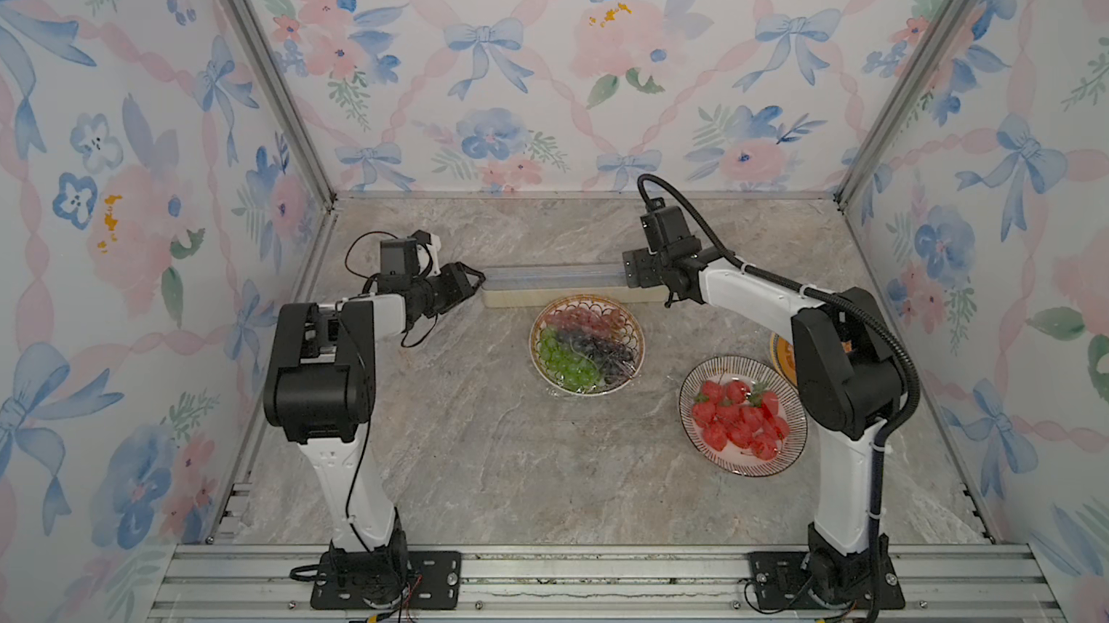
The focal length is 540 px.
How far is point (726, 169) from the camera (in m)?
1.216
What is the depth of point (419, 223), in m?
1.183
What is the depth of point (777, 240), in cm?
116.0
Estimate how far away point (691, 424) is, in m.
0.889
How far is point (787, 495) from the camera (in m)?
0.836
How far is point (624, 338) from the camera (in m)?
0.988
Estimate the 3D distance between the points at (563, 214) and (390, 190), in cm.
40.8
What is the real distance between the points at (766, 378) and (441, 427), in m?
0.555
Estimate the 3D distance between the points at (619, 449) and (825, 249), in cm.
62.7
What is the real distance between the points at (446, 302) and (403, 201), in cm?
39.5
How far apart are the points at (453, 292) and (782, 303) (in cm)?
53.4
